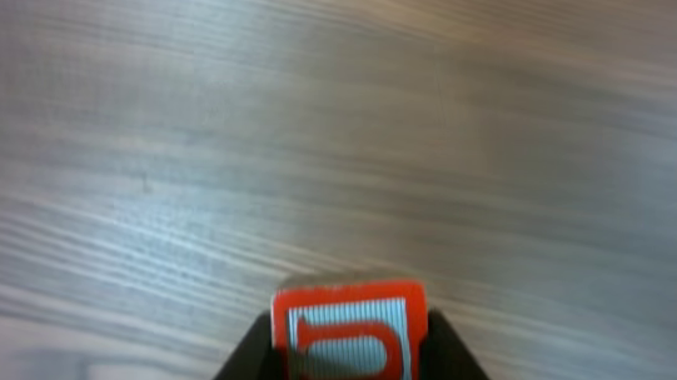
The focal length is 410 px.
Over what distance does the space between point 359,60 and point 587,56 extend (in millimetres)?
109

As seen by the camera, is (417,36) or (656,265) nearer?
(417,36)

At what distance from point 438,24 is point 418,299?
0.151 m

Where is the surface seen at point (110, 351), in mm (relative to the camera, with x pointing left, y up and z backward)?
(147, -104, -266)

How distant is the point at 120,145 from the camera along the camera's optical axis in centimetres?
21.8

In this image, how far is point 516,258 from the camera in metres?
0.225

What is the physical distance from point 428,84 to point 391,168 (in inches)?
1.81

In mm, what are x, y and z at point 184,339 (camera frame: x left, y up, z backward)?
(97, -94, -259)

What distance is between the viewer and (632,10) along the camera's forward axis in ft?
0.588

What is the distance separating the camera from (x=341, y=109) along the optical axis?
0.668 ft

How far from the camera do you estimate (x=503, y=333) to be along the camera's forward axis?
0.242 metres

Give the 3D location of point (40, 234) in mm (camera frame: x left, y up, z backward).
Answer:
(172, -26, -240)

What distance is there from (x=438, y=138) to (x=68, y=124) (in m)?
0.192

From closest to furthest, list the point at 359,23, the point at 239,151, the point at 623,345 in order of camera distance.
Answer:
the point at 359,23, the point at 239,151, the point at 623,345

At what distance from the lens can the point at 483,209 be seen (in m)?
0.216

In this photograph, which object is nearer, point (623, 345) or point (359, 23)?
point (359, 23)

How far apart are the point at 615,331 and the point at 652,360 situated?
0.114 feet

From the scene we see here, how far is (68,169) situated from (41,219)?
0.038m

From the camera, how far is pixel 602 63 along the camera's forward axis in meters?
0.187

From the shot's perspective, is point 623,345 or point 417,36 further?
point 623,345

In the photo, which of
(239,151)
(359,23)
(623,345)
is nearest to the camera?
(359,23)

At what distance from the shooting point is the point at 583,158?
0.203m

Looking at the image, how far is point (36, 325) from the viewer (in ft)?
0.861
